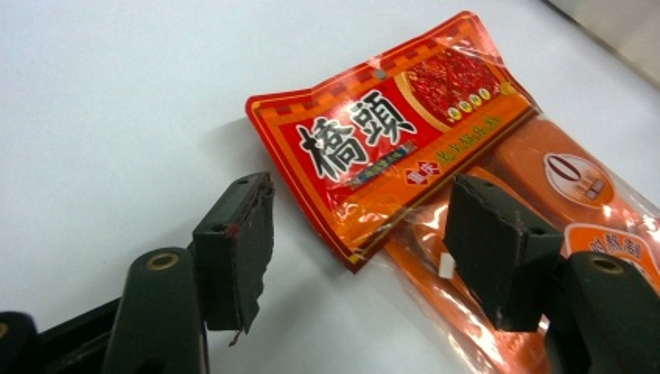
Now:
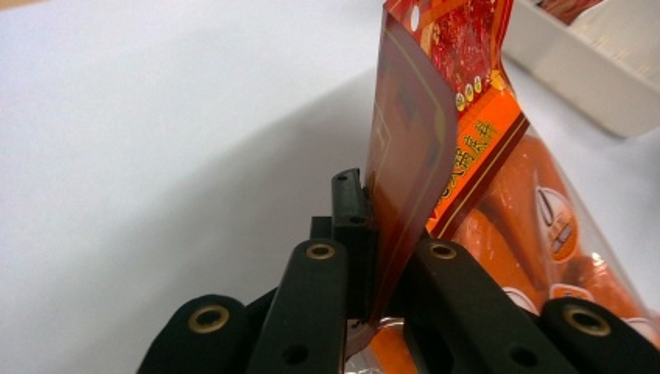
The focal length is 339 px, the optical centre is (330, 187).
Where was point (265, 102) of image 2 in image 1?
[352, 40]
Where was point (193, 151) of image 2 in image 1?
[285, 73]
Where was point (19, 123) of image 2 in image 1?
[128, 26]
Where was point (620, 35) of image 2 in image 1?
out of view
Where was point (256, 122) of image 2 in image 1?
[344, 56]
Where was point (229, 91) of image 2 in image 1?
[318, 26]
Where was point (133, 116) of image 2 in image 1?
[229, 34]
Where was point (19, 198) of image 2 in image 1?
[127, 88]
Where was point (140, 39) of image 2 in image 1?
out of view
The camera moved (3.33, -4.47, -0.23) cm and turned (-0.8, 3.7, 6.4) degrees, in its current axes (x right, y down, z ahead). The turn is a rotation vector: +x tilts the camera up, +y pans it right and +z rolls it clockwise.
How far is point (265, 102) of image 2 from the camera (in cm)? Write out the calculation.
In image 1: (352, 40)
Lens distortion: small
Without the rotation = (352, 40) rotated by (0.8, -3.7, -6.4) degrees = (313, 34)
Parallax in y = 34 - 102 = -68 px
Pixels from centre = 34 - 187 = -153 px
Depth = (focal length * move down - pixels from centre * move ahead) / parallax = (339 * (-4.47) - (-153) * (-0.23)) / (-68) = (-1515.33 - 35.19) / (-68) = -1550.52 / (-68) = 22.8 cm
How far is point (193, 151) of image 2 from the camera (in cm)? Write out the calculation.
In image 1: (285, 73)
Lens distortion: small
Without the rotation = (285, 73) rotated by (0.8, -3.7, -6.4) degrees = (249, 73)
Parallax in y = 73 - 151 = -78 px
Pixels from centre = 73 - 187 = -114 px
Depth = (focal length * move down - pixels from centre * move ahead) / parallax = (339 * (-4.47) - (-114) * (-0.23)) / (-78) = (-1515.33 - 26.22) / (-78) = -1541.55 / (-78) = 19.8 cm
